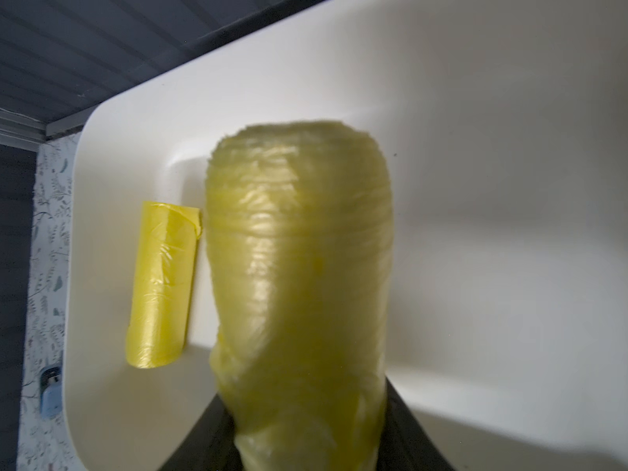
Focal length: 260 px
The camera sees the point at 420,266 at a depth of sixteen centimetres.
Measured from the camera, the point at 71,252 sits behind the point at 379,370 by fourteen centimetres.
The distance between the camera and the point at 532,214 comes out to thirteen centimetres.
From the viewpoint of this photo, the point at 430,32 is twelve centimetres away.
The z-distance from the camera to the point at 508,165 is fourteen centimetres.
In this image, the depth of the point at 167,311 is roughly twenty-one centimetres.
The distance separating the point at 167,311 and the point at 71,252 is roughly nine centimetres.
